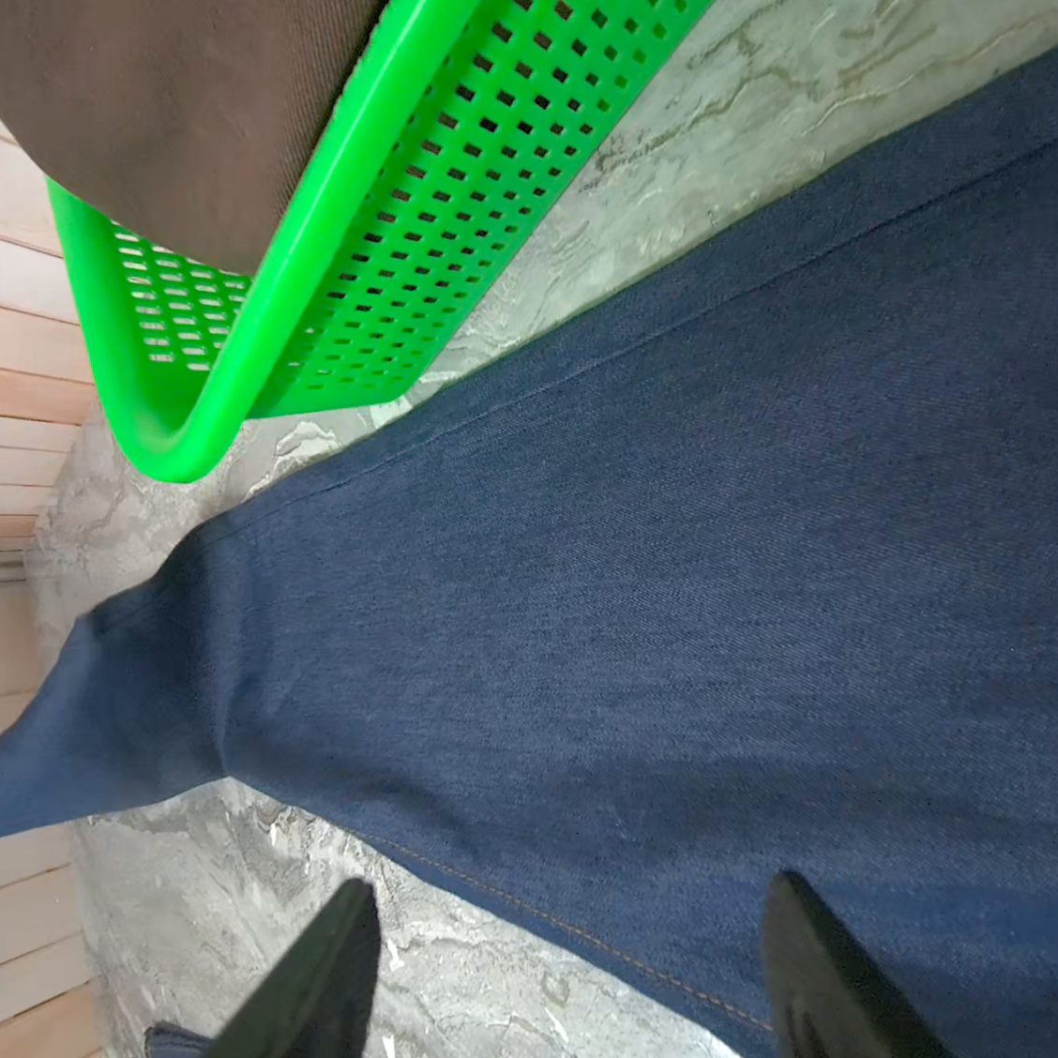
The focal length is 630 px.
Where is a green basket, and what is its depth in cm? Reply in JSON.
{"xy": [491, 91], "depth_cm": 15.2}
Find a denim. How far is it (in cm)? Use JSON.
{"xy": [954, 565], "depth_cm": 14.7}
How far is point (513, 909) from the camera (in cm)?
24.2
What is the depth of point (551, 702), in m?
0.23
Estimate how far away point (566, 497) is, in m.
0.22
